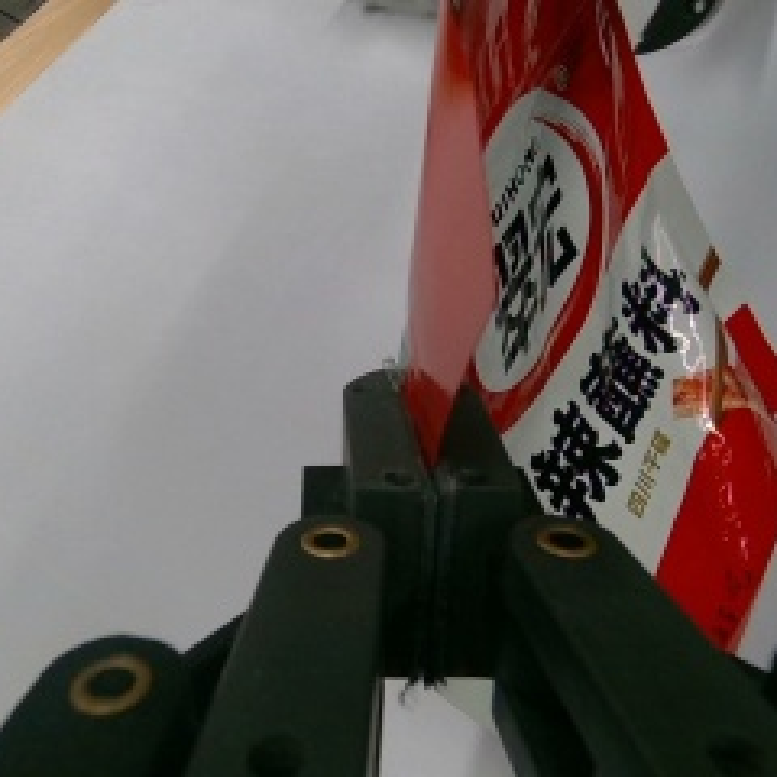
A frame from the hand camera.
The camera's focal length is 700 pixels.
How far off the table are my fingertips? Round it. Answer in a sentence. I'd estimate 0.14m.
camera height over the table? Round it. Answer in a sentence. The camera is at 0.24m.
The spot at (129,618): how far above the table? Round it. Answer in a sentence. It's 0.00m up.
